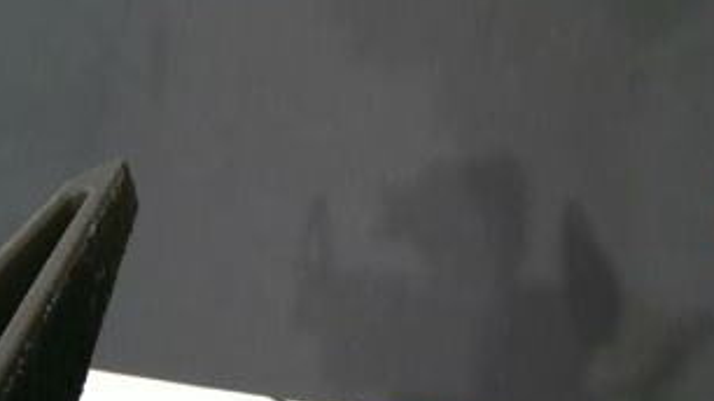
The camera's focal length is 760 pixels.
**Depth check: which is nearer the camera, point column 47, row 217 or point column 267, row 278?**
Point column 47, row 217

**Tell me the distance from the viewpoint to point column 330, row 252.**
32.8 cm

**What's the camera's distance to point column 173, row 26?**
32.9 cm

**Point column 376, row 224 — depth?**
32.4 cm

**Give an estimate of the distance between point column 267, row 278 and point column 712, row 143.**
19.3 cm

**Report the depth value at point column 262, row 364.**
33.7 cm

